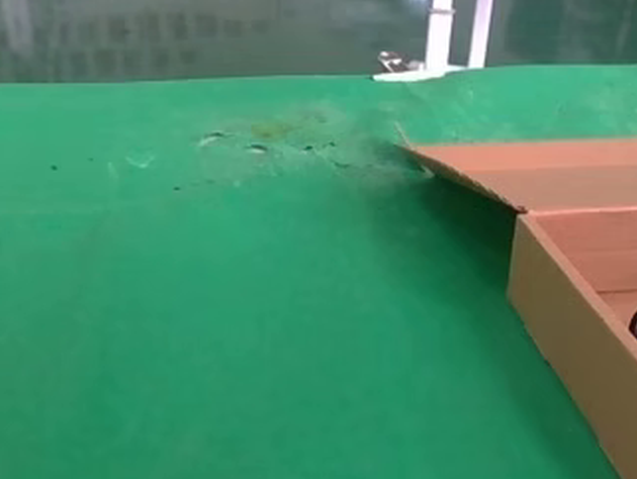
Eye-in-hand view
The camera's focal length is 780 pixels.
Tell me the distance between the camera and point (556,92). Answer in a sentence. It's about 0.756 metres away.
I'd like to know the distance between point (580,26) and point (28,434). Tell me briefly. Somewhere around 3.478 metres.
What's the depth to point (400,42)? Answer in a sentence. It's roughly 3.140 metres from the lens.
